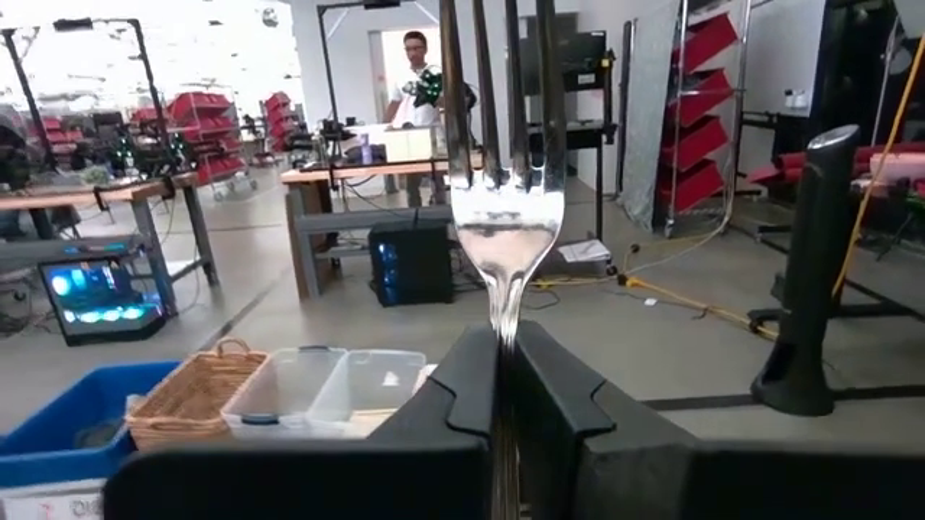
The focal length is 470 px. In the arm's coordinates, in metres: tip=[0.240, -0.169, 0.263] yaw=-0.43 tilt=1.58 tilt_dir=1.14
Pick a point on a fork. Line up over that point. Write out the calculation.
Fork: at (503, 217)
Spot straight below the gripper: (506, 336)
Error right in the picture ≈ 0.002 m
Error up in the picture ≈ 0.007 m
Picture right, in the arm's axes = (cos(yaw), sin(yaw)) = (cos(-0.43), sin(-0.43)) = (0.909, -0.417)
Picture up, in the arm's axes = (-sin(yaw), cos(yaw)) = (0.417, 0.909)
Move = error right × picture right + error up × picture up = 0.002 × (0.909, -0.417) + 0.007 × (0.417, 0.909) = (0.005, 0.006) m
Target = tip + move = (0.240, -0.169) + (0.005, 0.006) = (0.245, -0.163) m
Length of the move = √(0.005² + 0.006²) = 0.008 m
Lined up before the move (within 0.02 m)? 0.008 < 0.02, so yes
